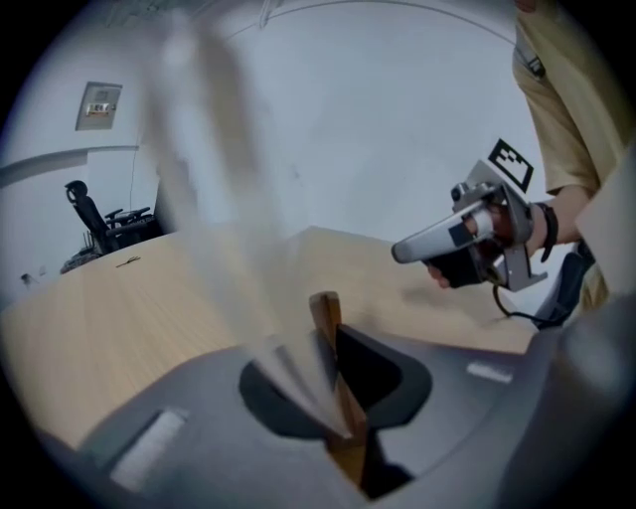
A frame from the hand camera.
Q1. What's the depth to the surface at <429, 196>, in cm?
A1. Roughly 46.2 centimeters.

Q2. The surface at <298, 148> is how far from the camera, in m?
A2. Roughly 0.546 meters.

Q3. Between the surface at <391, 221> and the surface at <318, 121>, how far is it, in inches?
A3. Roughly 19.4 inches.

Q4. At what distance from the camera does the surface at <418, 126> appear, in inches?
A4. Roughly 15.6 inches.

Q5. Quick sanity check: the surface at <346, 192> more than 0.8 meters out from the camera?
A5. No.

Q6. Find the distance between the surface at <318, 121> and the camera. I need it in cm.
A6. Roughly 49.0 centimeters.

